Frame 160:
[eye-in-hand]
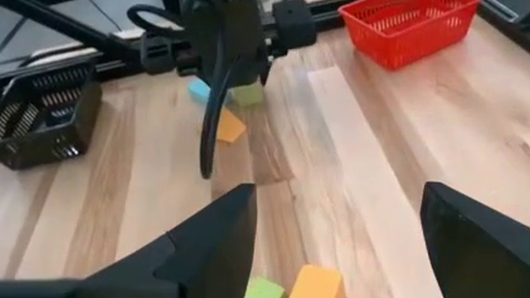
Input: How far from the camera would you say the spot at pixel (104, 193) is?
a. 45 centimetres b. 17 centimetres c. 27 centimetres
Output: a.
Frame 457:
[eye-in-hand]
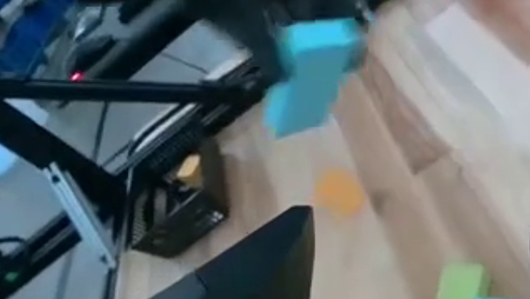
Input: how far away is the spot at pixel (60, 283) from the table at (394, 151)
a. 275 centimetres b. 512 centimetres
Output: a.
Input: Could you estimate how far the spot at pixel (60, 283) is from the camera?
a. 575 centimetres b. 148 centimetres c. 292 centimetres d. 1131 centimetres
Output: c.
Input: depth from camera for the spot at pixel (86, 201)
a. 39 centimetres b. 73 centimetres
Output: b.
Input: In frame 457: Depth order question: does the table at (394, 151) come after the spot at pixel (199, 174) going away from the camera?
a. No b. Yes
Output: a.
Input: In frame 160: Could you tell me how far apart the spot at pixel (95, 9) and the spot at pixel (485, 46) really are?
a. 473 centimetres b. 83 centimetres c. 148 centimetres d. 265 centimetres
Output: b.
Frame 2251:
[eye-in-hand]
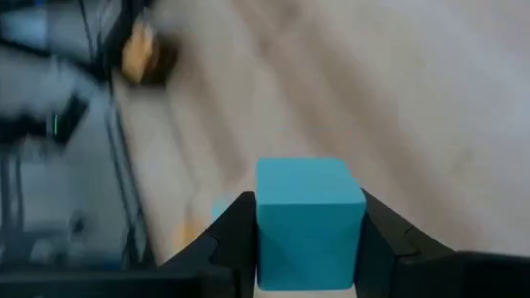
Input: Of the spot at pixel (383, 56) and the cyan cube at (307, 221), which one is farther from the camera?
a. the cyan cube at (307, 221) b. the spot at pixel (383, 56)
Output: b.
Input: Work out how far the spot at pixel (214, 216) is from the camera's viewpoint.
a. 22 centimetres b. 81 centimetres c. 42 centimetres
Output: c.
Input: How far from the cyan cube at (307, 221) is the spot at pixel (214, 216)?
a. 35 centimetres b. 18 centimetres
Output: a.
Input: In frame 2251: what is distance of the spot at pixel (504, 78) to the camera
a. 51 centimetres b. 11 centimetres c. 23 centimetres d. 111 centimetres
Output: c.
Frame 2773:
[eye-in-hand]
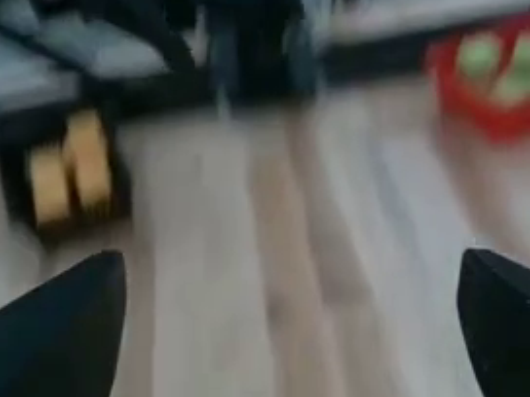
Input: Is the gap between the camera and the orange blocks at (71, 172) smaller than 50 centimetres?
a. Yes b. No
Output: b.
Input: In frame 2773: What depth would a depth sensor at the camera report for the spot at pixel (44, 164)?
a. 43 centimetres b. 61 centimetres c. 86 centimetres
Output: b.
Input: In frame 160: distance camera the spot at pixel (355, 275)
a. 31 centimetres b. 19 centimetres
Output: a.
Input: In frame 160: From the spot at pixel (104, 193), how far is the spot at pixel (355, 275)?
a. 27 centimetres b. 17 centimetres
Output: a.
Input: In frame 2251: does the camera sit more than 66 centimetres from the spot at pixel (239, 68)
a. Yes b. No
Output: b.
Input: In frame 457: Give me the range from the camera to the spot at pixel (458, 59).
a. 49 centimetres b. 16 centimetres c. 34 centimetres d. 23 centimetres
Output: a.
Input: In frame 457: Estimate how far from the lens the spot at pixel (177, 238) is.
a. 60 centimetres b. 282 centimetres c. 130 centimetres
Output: a.
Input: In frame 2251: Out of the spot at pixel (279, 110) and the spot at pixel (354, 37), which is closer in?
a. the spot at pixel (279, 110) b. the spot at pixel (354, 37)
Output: b.
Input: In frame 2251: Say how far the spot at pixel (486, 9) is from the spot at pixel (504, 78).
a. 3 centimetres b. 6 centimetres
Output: b.
